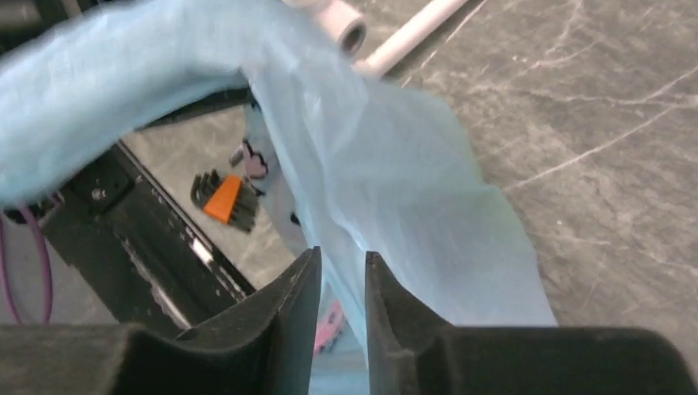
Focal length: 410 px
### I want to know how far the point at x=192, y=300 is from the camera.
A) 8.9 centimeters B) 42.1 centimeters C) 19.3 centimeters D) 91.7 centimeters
B

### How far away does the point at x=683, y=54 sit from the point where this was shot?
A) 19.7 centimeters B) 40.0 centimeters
B

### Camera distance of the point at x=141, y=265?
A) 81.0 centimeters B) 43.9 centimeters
B

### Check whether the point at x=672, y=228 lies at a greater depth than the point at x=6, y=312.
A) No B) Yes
A

